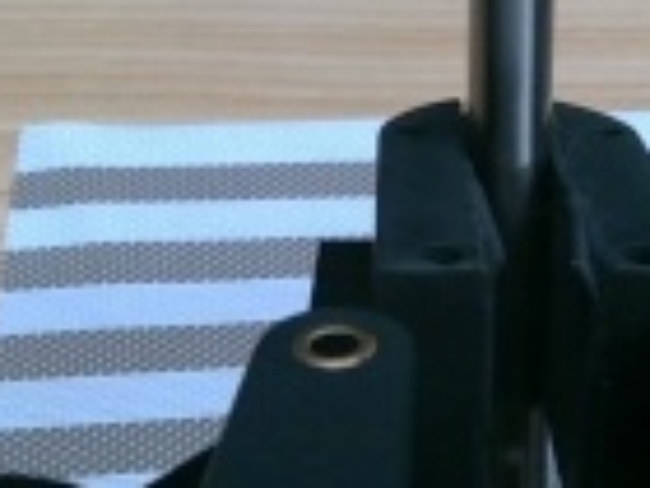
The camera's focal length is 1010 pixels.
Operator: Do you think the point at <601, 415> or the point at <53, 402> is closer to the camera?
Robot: point at <601, 415>
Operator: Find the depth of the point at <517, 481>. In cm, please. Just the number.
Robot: 9.8
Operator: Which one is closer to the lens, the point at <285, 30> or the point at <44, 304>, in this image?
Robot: point at <44, 304>
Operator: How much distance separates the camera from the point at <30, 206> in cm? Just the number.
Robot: 25.5
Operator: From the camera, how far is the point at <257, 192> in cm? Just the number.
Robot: 26.0
